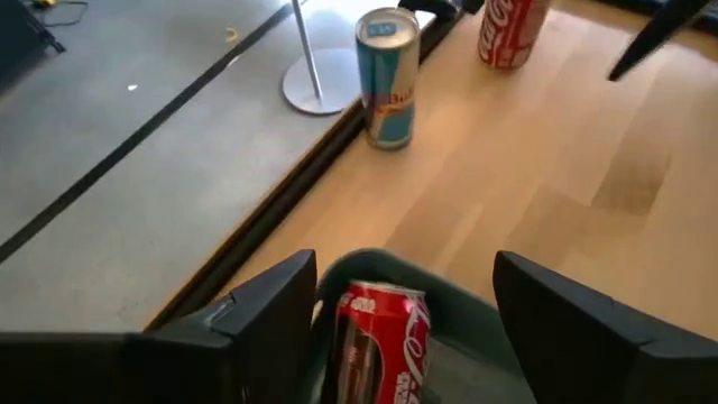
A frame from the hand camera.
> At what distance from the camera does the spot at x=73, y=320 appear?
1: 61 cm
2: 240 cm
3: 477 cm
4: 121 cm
4
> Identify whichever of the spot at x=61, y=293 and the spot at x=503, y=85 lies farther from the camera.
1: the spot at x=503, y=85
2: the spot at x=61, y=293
2
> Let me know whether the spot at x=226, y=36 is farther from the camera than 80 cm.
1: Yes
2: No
1
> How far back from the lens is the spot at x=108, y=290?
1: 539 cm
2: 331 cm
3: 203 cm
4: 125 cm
4
